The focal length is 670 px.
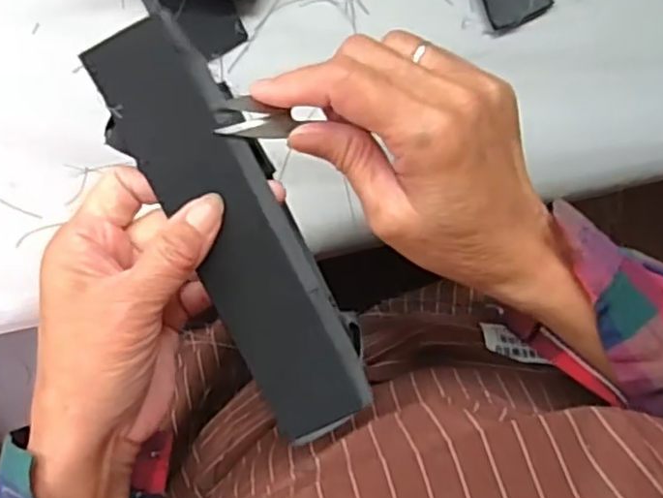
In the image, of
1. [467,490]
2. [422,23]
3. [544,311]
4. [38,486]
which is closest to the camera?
[467,490]

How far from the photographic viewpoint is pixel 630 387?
292 mm

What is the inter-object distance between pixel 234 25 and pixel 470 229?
0.212 metres

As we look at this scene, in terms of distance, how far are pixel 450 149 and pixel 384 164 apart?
0.110 ft

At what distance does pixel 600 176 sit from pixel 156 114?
276 millimetres

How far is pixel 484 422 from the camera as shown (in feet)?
0.757

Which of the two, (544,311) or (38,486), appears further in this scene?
(544,311)

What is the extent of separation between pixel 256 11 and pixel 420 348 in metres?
0.219

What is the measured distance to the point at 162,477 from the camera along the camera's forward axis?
1.294ft

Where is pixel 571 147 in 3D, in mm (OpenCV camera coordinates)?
(148, -62, 410)

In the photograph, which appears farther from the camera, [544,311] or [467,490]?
[544,311]

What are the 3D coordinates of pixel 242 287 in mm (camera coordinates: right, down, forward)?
(-39, 17, 290)

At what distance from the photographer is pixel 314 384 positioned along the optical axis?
29.0 centimetres

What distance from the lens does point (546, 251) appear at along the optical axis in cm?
28.0

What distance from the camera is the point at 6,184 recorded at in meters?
0.387

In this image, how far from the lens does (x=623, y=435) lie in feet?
0.748

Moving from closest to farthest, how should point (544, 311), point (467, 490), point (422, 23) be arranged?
1. point (467, 490)
2. point (544, 311)
3. point (422, 23)

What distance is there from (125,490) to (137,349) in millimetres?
75

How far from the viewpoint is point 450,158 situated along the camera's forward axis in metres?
0.248

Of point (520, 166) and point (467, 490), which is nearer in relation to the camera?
point (467, 490)

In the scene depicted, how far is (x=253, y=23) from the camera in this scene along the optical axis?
396 mm

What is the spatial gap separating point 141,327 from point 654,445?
0.616 feet

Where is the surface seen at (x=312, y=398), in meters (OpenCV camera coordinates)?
(-0.008, 0.065, 0.290)
